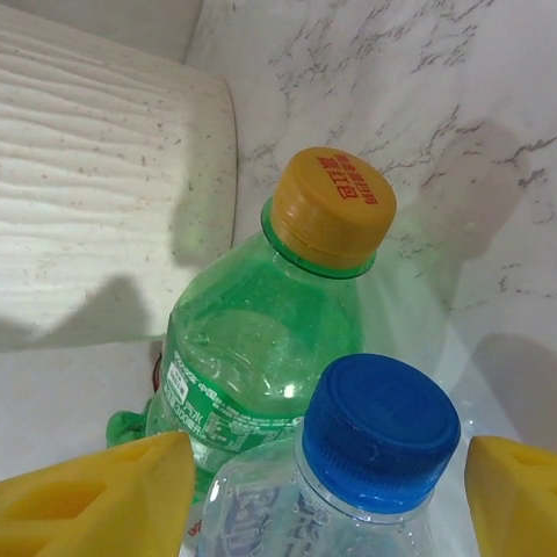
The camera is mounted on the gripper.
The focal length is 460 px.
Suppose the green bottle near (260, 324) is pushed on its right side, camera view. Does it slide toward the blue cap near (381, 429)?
no
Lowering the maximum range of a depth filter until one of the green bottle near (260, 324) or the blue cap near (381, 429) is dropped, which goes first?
the green bottle
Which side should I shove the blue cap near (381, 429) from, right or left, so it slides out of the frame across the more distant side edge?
right
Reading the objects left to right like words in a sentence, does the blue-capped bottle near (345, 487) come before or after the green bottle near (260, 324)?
after
